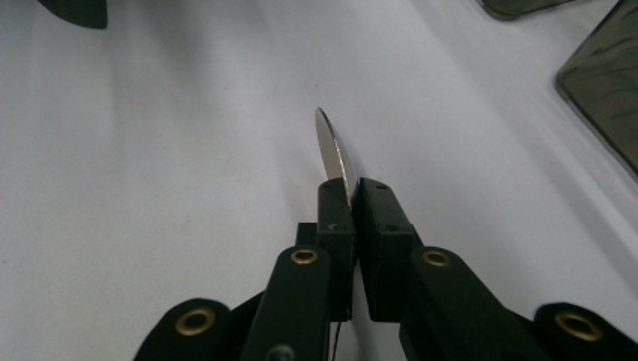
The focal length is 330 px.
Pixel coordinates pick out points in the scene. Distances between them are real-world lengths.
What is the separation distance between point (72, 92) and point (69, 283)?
84 millimetres

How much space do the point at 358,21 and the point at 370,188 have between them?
10.7 centimetres

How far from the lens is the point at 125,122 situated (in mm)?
134

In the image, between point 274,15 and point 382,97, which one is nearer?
point 382,97

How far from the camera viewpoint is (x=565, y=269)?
10.6cm

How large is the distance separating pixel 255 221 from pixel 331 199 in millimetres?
39

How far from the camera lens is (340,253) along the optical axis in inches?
2.78

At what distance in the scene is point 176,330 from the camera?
0.168 feet

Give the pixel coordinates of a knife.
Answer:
(333, 152)

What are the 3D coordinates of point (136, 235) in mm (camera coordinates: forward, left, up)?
(113, 63, -19)

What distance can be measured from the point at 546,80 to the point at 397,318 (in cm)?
13.2

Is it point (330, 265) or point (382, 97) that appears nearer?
point (330, 265)

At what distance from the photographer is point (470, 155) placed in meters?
0.125

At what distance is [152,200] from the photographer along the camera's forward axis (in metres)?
0.118

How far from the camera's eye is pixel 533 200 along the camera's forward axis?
0.383 feet

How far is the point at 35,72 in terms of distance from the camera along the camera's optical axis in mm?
147

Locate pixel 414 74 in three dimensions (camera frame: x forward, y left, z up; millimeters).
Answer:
(144, -42, 47)

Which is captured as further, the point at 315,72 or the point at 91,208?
the point at 315,72
